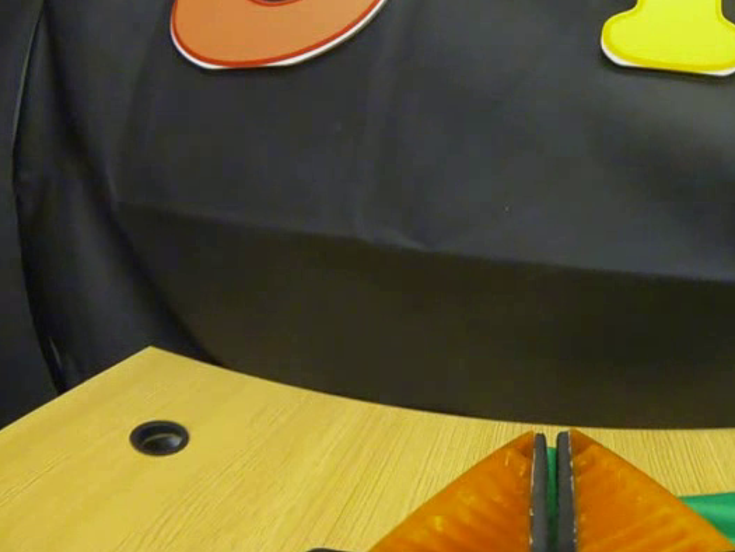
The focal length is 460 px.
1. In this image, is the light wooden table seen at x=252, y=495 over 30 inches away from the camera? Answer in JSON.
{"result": false}
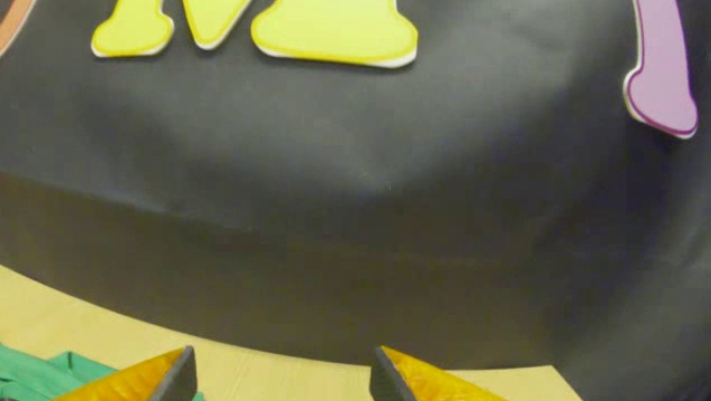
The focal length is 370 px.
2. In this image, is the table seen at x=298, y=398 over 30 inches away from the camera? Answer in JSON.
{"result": false}
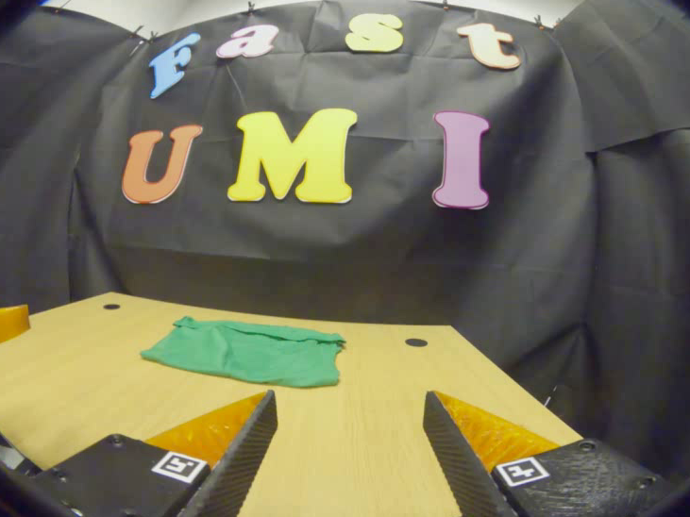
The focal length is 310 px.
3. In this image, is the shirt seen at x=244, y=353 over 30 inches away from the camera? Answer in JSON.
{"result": false}
